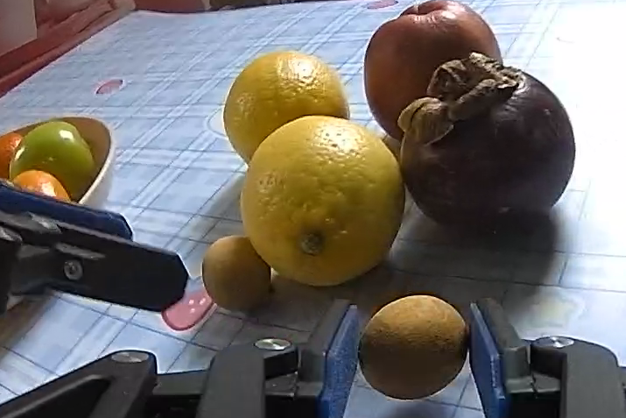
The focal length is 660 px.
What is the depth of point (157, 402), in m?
0.082
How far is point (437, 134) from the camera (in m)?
0.198
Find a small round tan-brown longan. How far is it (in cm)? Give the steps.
Location: (413, 345)
Endpoints: (413, 294), (413, 400)
Apparent size = 400 - 294 = 106 px
Real size ≈ 2.2 cm
Distance = focal length × real size / apparent size = 660 × 2.2 / 106 = 13.7 cm
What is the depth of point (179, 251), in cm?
26.1
